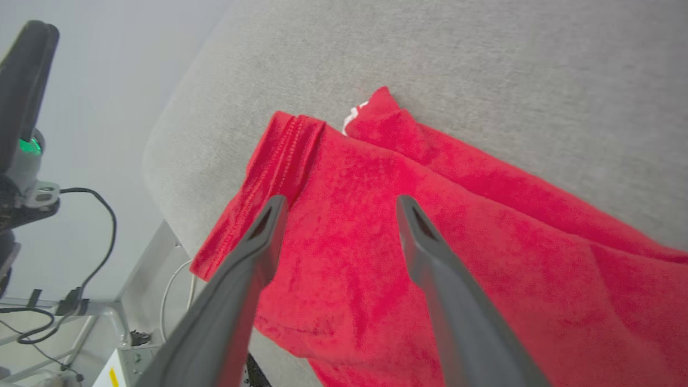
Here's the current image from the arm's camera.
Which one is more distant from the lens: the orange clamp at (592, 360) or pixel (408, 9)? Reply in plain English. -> I can't tell, because I don't see any orange clamp.
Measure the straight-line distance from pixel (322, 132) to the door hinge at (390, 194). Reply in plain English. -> I can't spot any door hinge.
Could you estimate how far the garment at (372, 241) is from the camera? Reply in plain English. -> The garment at (372, 241) sits about 15.6 centimetres away.
